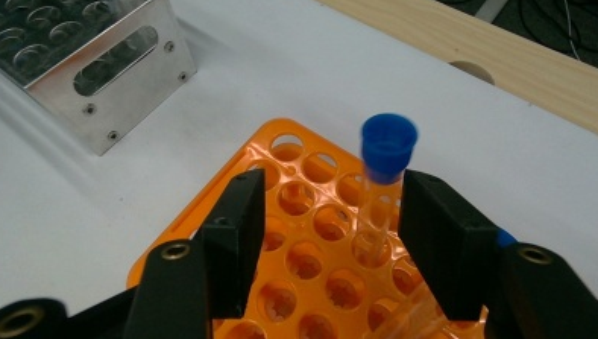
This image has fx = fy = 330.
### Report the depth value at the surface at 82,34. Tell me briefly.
The surface at 82,34 sits about 19.5 centimetres away.

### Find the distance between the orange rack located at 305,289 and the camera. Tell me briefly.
15.0 centimetres from the camera.

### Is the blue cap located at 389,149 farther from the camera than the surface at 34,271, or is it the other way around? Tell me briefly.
That's the surface at 34,271.

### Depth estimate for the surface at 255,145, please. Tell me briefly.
The depth is 18.6 centimetres.

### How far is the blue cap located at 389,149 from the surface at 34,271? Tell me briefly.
roughly 23.2 centimetres

